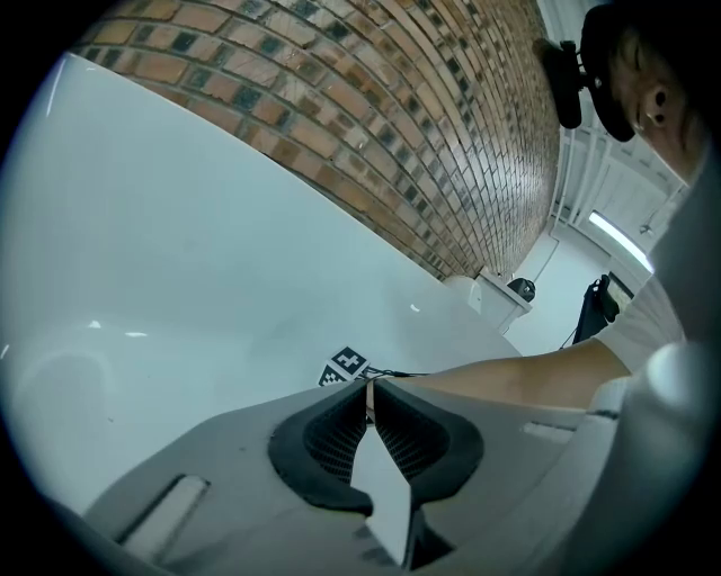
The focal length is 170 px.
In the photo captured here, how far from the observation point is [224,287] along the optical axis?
291 mm

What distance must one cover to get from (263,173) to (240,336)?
34.7 cm

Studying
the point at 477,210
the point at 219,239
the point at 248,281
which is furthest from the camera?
the point at 477,210

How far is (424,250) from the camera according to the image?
2.352 feet

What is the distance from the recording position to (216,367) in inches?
10.72

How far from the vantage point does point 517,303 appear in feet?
3.28

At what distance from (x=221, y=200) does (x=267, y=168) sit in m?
0.10

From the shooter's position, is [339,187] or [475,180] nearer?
[339,187]

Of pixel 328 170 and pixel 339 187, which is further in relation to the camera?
pixel 339 187

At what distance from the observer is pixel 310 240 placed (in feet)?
1.21

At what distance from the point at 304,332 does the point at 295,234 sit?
259 mm

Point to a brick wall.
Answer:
[371,123]

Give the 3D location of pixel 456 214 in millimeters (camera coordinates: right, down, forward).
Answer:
(410, -331, 664)

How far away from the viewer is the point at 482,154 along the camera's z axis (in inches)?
19.87

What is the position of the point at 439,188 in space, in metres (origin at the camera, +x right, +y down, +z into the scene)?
(0.272, -0.363, 0.531)

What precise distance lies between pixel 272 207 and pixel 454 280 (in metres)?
0.82

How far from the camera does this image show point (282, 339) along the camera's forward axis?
408mm

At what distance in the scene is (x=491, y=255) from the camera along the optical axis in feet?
3.93
